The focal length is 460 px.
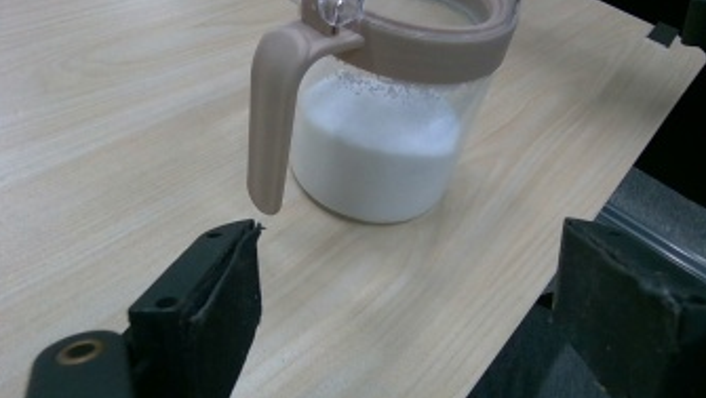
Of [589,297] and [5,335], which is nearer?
[589,297]

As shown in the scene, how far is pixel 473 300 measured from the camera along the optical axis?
0.186 meters

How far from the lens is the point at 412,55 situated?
0.142 meters

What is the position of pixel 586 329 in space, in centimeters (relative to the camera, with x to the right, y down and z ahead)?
(4.4, 2.5, 8.4)

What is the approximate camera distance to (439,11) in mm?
141

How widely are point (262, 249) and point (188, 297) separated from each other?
12.0cm

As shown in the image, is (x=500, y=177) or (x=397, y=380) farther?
(x=500, y=177)

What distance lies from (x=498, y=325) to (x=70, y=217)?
0.576ft

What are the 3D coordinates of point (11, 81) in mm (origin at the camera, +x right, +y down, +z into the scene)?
(-169, -58, 233)

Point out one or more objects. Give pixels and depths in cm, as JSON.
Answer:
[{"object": "handle", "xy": [275, 121], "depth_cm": 14.4}]

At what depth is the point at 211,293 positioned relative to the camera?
0.074m

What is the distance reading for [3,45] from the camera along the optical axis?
0.251 meters

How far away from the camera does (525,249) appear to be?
0.684 ft

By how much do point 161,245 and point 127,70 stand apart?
123 mm

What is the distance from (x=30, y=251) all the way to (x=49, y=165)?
4.6cm

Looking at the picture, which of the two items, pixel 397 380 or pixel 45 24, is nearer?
pixel 397 380

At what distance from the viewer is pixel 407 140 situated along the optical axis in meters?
0.172

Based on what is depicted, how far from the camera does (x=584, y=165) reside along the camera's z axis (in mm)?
259
